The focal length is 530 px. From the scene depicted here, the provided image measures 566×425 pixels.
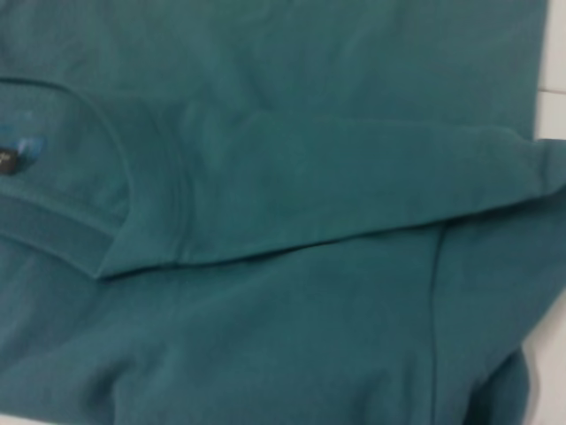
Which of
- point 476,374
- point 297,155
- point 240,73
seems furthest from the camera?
point 240,73

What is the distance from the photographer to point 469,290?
0.229m

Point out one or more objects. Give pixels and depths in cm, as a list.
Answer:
- collar [133, 212]: 25.7 cm

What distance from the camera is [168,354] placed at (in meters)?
0.215

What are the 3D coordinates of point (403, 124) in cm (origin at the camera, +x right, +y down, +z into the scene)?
(6.0, -4.7, 28.0)

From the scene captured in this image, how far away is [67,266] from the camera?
247mm

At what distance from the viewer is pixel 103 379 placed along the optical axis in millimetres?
211

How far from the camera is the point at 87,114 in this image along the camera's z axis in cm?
30.0

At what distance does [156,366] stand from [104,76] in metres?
0.186

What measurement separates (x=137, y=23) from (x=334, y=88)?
143mm

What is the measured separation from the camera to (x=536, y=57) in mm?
304

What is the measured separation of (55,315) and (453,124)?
0.211m

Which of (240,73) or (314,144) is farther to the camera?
(240,73)

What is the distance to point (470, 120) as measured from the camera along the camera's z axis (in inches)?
11.06

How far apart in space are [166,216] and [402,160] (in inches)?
4.66

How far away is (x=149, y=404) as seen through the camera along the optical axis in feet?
0.672

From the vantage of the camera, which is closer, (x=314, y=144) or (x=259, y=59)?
(x=314, y=144)

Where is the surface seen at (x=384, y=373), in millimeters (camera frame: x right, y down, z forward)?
(37, 61, 207)
